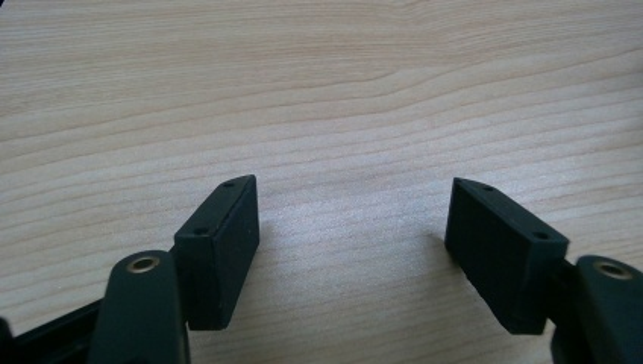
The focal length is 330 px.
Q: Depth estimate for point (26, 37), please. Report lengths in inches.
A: about 6.2in
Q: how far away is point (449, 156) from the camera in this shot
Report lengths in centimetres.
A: about 12.6cm
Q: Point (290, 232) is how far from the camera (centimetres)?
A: about 11.0cm
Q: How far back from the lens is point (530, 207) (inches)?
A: about 4.6in
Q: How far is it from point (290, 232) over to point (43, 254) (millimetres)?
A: about 80mm
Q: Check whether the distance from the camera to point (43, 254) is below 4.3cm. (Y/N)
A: N
